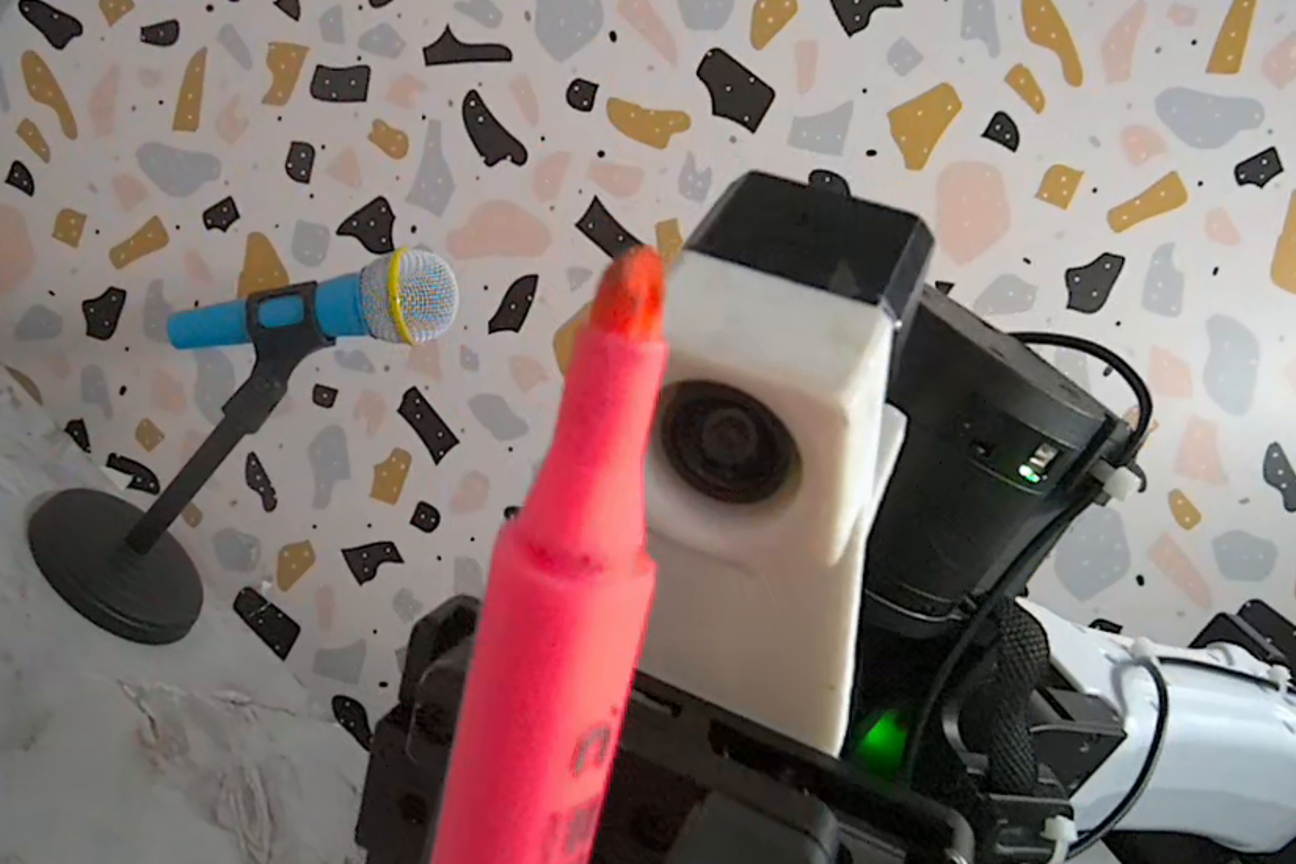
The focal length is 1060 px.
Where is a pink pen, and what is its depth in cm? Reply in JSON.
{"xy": [568, 598], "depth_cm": 9.0}
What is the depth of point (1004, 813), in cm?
27.8
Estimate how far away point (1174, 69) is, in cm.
65.6
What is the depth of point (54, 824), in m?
0.495
